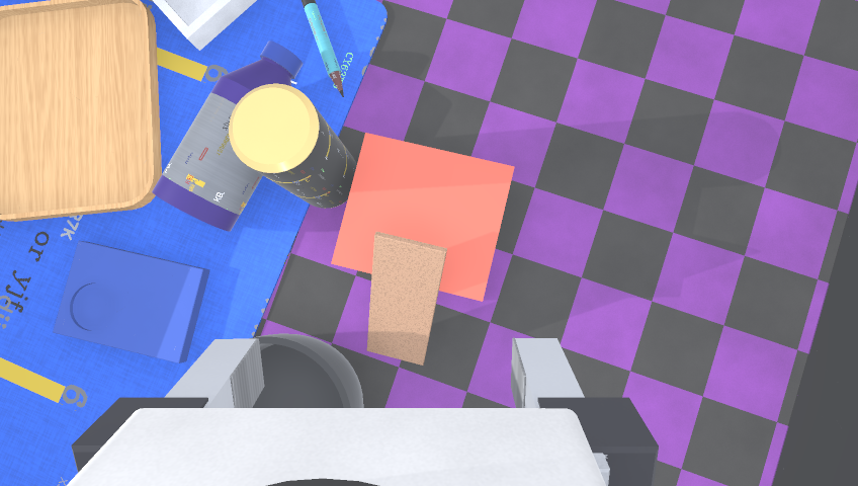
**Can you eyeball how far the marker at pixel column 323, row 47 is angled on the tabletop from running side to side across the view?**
around 70°

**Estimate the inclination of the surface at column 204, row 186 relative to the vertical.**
around 64°

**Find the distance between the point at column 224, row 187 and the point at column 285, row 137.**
around 0.11 metres

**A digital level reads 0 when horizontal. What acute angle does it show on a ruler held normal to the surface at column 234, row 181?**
around 35°

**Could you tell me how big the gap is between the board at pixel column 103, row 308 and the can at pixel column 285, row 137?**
around 0.10 metres

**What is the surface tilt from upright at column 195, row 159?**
around 87°

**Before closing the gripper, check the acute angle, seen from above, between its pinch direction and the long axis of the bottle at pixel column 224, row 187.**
around 61°

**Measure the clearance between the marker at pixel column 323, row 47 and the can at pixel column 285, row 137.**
around 0.04 metres

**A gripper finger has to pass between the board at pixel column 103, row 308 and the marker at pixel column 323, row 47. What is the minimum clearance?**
around 0.18 metres

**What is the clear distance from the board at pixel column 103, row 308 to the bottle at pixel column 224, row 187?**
around 0.04 metres

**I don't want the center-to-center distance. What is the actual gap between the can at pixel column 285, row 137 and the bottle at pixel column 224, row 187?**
around 0.01 metres

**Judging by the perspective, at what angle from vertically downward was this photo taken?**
around 6°

